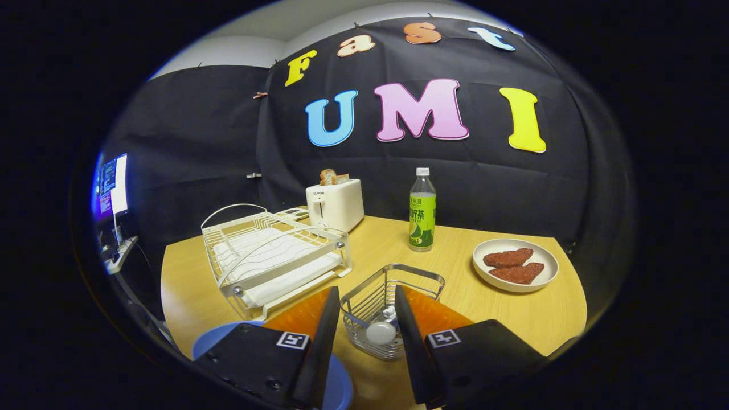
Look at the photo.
more distant: the wooden table at 370,250 or the green-labelled bottle at 422,212 - the wooden table
point 288,136 z-depth - 86.3 centimetres
camera range to the white dish rack at 273,256 - 37.4 centimetres
the white toaster at 335,204 z-depth - 48.3 centimetres
point 491,277 depth estimate - 23.0 centimetres
